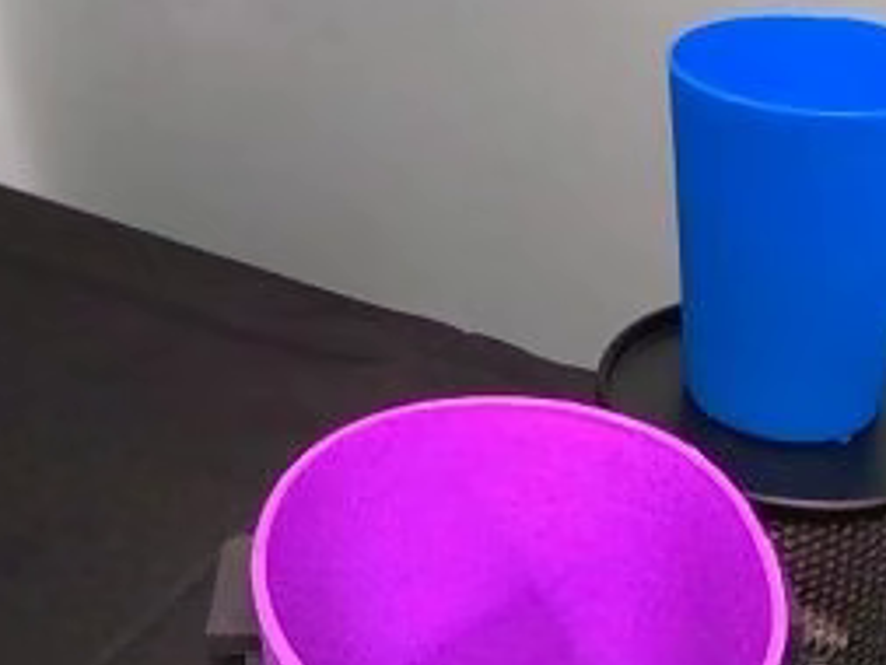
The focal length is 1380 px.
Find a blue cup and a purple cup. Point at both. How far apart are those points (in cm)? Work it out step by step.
Blue cup: at (814, 124), depth ≈ 26.5 cm
Purple cup: at (520, 603), depth ≈ 16.0 cm
Difference in the image plane ≈ 8.7 cm
Depth difference = 26.5 - 16.0 = 10.5 cm
Straight-line distance = sqrt(difference in the image plane^2 + depth difference^2) = sqrt(8.7^2 + 10.5^2) = 13.6 cm
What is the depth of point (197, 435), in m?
0.47
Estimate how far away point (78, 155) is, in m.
1.07
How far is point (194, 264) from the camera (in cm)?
57.6
